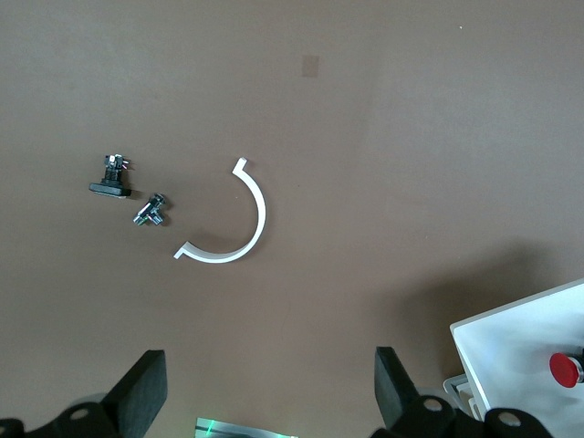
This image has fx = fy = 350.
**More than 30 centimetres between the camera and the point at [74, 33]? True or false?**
True

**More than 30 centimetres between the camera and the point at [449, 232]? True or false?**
True

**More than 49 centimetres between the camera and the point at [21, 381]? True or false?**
True

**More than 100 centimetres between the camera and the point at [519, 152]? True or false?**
False

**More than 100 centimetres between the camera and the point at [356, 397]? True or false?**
False

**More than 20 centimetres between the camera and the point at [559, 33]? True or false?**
True

